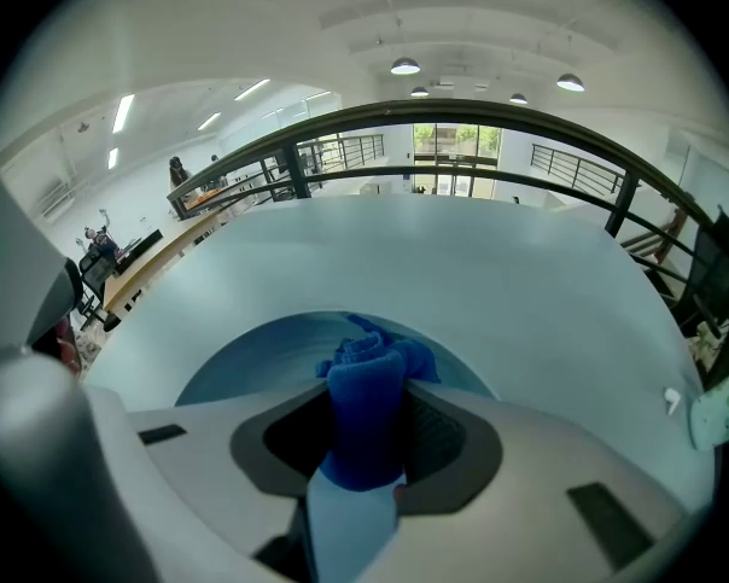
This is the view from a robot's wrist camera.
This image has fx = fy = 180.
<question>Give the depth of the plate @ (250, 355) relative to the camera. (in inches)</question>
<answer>Approximately 5.5 in.</answer>
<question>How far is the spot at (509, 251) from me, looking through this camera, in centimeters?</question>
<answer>22.9 cm.</answer>
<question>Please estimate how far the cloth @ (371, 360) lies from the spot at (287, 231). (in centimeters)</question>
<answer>It's about 36.6 cm.</answer>
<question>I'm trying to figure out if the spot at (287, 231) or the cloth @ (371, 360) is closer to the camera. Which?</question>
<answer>The cloth @ (371, 360) is nearer the lens.</answer>
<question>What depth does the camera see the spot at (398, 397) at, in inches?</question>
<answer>Close to 3.4 in.</answer>
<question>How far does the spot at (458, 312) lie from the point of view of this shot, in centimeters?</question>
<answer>17.2 cm or so.</answer>
